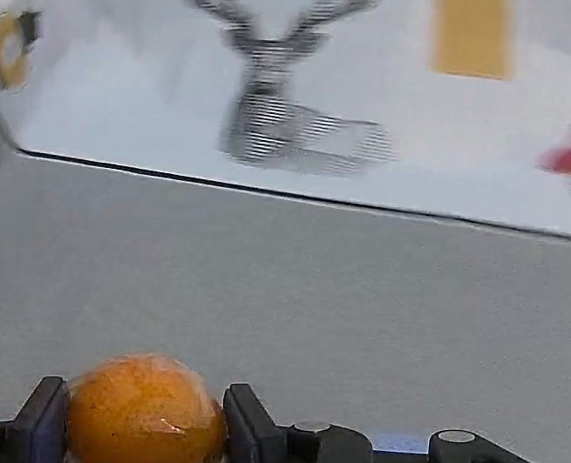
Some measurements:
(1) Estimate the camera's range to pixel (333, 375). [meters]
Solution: The depth is 0.331 meters.
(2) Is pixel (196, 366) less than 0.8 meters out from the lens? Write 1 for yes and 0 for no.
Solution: 1
